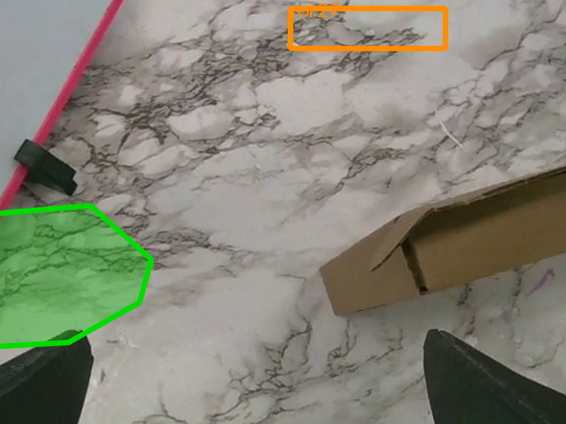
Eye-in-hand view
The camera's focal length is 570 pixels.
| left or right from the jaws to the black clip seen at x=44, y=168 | Left |
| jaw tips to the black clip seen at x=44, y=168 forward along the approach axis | 0.157 m |
